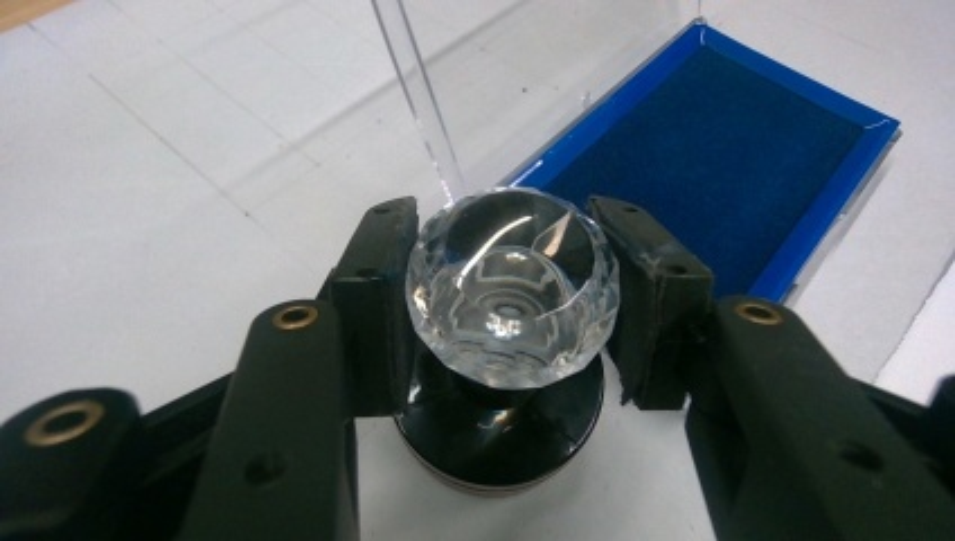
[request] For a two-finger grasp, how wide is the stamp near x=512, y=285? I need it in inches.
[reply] 1.3 in
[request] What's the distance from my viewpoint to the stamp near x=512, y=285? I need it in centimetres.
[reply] 9.0 cm
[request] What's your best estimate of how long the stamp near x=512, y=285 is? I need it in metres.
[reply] 0.064 m
